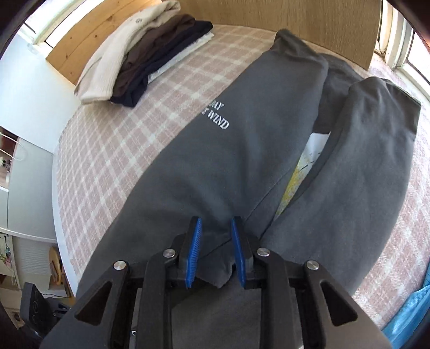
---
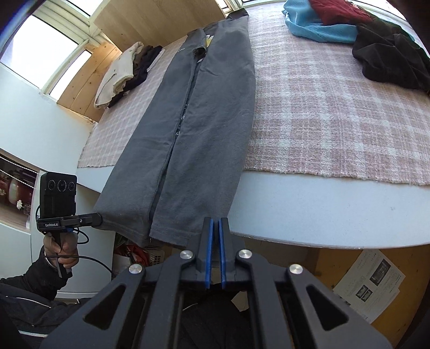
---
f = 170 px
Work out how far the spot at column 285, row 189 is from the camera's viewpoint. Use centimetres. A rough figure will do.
15 cm
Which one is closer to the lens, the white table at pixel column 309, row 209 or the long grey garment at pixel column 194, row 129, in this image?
The white table
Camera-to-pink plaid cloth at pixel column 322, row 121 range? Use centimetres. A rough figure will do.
15 cm
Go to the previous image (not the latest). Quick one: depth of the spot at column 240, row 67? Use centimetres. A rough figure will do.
17 cm
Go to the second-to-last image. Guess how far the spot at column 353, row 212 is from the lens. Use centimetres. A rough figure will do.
9 cm
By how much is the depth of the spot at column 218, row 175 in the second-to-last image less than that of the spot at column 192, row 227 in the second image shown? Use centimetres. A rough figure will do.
2 cm
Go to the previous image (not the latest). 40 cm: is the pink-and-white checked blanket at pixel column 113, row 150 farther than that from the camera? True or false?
False
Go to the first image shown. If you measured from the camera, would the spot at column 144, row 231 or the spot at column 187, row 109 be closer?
The spot at column 144, row 231
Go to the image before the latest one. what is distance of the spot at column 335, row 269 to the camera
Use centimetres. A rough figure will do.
8 cm
